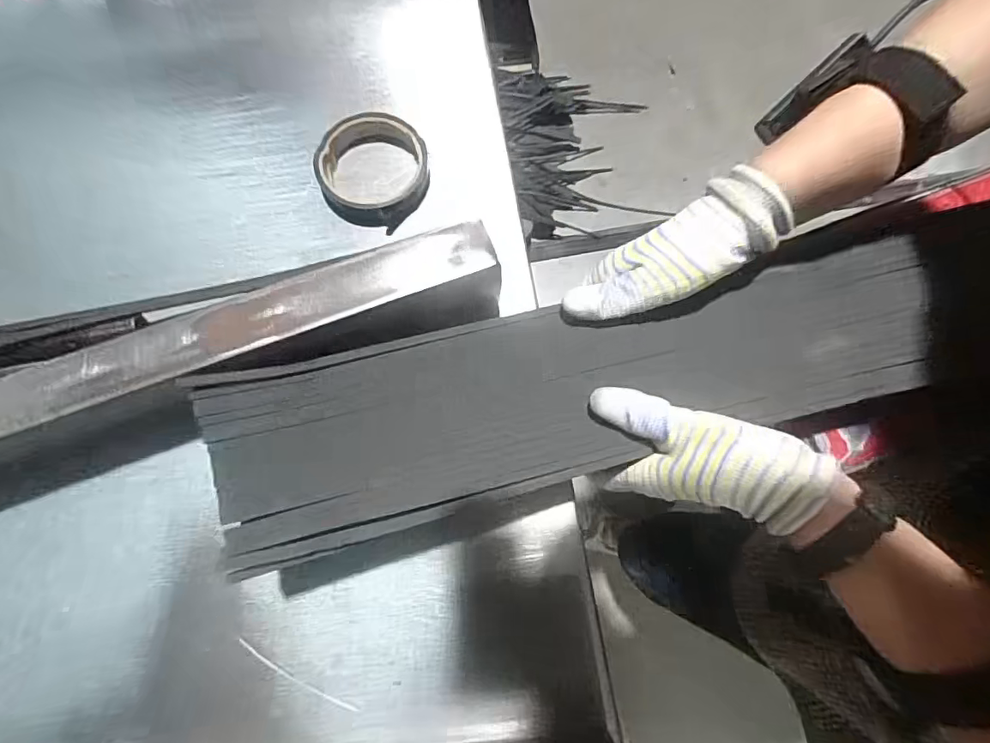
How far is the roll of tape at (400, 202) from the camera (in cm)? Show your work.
Endpoints: (387, 113), (387, 234)
True span ~ 10.0 cm
Span in pixels = 234 - 113 = 121 px
Focal length ~ 490 px
Depth = focal length * true span / span in pixels = 490 * 10.0 / 121 = 40.5 cm
